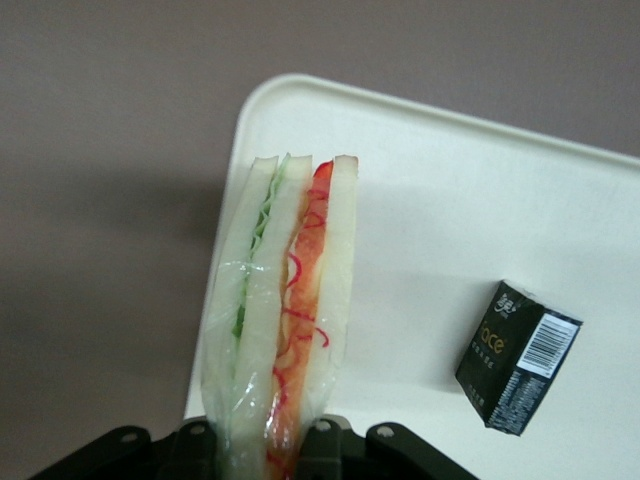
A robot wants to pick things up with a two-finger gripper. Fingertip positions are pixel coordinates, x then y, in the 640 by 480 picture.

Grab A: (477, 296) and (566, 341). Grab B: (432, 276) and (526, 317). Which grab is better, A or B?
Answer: A

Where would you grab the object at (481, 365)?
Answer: [[471, 409], [542, 286]]

